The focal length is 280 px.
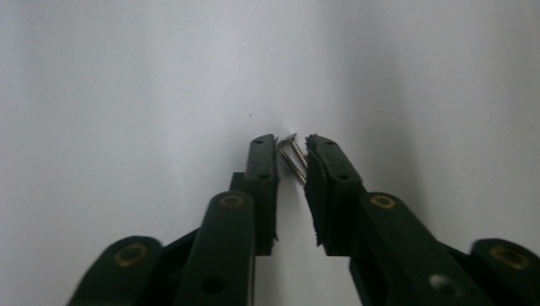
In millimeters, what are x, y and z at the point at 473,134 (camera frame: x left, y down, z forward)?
(-96, -9, 130)

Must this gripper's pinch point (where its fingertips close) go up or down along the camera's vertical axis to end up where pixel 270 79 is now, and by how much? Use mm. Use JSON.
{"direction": "up", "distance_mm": 38}

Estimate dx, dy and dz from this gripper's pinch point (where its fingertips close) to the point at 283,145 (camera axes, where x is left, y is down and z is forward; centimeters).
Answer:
(0.3, -0.9, 0.6)

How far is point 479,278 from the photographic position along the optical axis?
5.5 cm

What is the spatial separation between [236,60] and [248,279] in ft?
0.316

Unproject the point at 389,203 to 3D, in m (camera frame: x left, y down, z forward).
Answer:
(-0.029, 0.012, 0.066)

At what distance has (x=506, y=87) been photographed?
133mm

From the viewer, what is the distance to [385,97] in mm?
126

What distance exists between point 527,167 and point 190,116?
15.9 cm

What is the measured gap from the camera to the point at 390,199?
2.66 inches

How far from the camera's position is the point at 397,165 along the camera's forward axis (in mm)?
125

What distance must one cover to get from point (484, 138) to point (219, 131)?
0.406 feet

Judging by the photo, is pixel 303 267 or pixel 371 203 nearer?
pixel 371 203

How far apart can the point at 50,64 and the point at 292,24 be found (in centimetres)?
10.2

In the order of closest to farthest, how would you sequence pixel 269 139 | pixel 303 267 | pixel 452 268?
pixel 452 268 < pixel 269 139 < pixel 303 267

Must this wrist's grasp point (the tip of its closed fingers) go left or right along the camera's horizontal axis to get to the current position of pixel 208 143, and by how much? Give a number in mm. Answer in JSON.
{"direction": "left", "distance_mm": 34}

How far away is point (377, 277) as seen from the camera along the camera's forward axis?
0.058m

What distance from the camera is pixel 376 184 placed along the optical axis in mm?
123

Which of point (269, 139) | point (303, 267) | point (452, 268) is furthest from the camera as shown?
point (303, 267)

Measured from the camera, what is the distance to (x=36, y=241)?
0.106m

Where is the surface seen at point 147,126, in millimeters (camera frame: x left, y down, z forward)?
(50, -11, 114)

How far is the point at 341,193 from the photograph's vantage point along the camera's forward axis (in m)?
0.070

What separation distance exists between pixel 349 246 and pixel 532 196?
0.392 feet

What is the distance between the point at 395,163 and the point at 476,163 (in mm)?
41

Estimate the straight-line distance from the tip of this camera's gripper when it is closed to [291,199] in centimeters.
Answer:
1.5

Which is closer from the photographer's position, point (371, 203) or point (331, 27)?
point (371, 203)

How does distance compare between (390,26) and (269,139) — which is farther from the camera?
(390,26)
